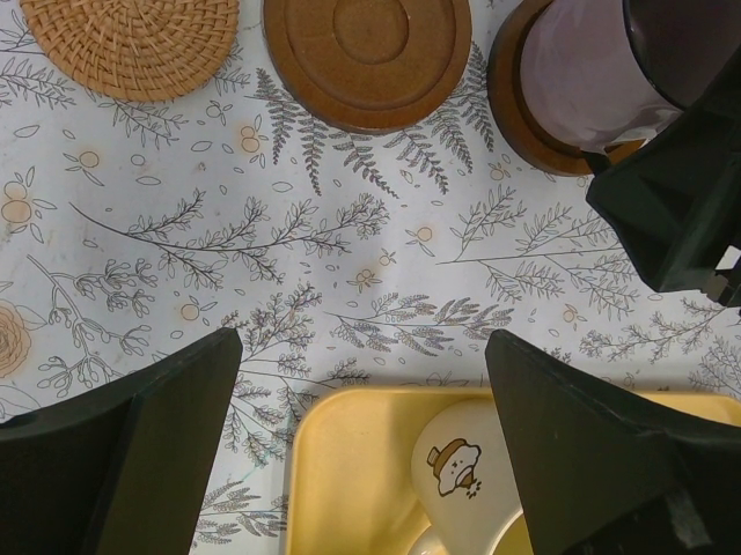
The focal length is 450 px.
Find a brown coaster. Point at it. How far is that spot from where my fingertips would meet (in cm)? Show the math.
Where the fingertips would meet: pixel (362, 340), depth ≈ 14.9 cm
Brown coaster: pixel (372, 66), depth ≈ 23.5 cm
Ahead = object depth - fingertip depth = 23.5 - 14.9 = 8.6 cm
Right of the fingertips ≈ 0.3 cm
Down from the fingertips ≈ -13.3 cm
Total distance = √(ahead² + right² + down²) = √(8.6² + 0.3² + (-13.3)²) = 15.8 cm
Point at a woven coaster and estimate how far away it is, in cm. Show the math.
Location: (127, 49)
Edges: (43, 50), (228, 50)
Size in pixels = 228 - 43 = 185 px
True size ≈ 8.3 cm
Distance from the camera = focal length × true size / size in pixels = 450 × 8.3 / 185 = 20.2 cm
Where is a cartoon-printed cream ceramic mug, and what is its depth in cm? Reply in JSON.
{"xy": [461, 467], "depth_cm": 21.4}
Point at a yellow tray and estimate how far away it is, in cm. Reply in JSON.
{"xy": [356, 505], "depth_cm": 26.1}
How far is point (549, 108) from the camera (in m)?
0.23
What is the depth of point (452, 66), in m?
0.24
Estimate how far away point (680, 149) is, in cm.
16.2
